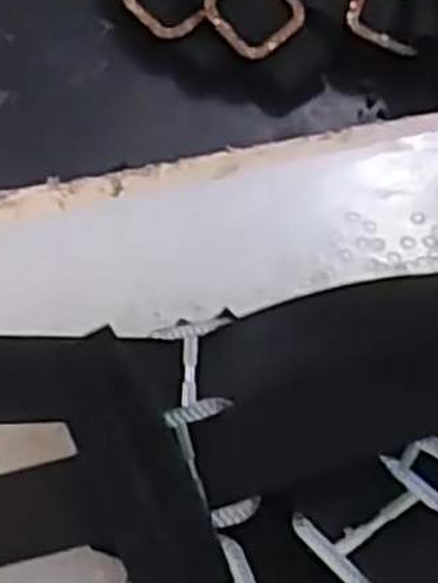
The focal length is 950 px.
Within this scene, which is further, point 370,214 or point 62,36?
point 62,36

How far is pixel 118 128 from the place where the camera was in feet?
1.075

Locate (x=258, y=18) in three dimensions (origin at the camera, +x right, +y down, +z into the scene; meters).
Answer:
(0.013, -0.090, 0.330)

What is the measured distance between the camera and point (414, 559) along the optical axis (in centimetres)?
18.2

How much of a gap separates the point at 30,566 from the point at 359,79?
211 millimetres

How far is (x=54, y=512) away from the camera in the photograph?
0.199 m

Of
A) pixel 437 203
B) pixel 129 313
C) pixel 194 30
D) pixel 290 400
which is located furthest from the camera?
pixel 194 30

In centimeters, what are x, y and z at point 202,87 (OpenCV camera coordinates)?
(-0.6, -6.9, 33.3)

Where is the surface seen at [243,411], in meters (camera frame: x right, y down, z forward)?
(0.005, 0.026, 0.200)

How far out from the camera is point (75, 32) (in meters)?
0.342

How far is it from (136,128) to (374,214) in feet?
0.351

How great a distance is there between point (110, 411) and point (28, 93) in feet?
0.524

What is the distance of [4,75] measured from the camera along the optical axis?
0.331 m

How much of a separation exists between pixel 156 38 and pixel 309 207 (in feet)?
0.369

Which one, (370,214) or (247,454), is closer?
(247,454)

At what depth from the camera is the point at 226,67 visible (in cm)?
33.3

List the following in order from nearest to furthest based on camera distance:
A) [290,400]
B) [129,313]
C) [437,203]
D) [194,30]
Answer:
1. [290,400]
2. [129,313]
3. [437,203]
4. [194,30]

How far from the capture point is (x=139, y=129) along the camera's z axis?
1.082 ft

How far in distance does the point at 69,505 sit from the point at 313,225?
99 mm

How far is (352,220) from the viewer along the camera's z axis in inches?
9.95

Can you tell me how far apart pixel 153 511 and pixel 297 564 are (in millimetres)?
32

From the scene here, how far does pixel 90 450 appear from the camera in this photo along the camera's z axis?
20.4cm

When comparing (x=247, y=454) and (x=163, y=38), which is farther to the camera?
(x=163, y=38)
